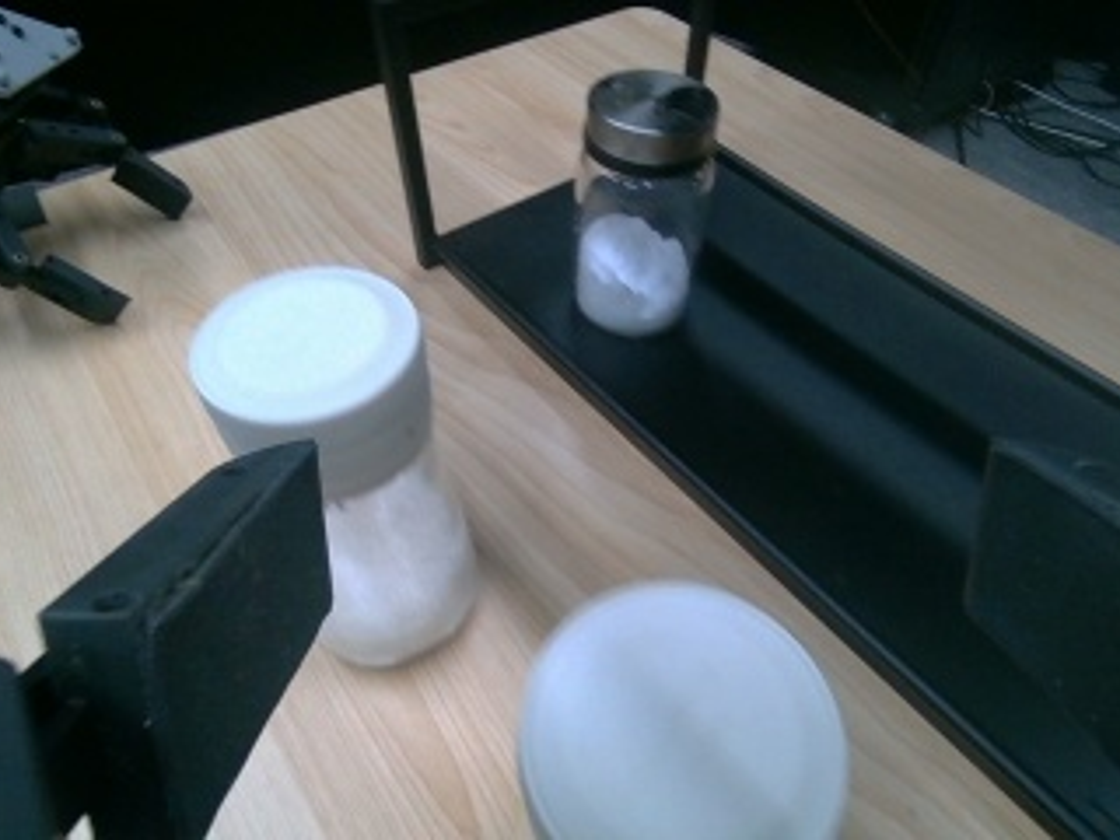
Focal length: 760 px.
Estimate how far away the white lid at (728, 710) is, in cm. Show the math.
Actual span ≈ 5.0 cm
Edges: (526, 710), (838, 710)
Span in the image = 838 - 526 = 312 px
Depth = focal length · actual span / span in the image = 760 · 5.0 / 312 = 12.2 cm
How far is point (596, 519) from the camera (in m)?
0.299
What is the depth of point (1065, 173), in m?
1.729
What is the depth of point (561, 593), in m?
0.278
